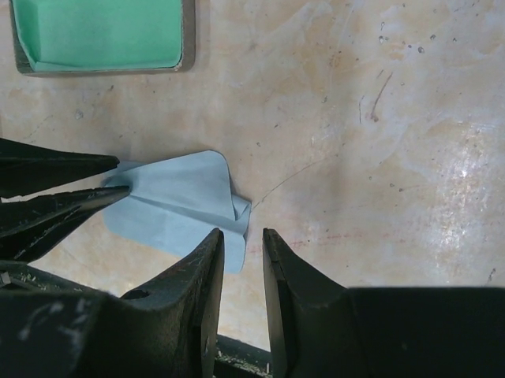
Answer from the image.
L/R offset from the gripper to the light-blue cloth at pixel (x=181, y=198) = 5.0 centimetres left
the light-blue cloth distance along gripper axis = 6.7 centimetres
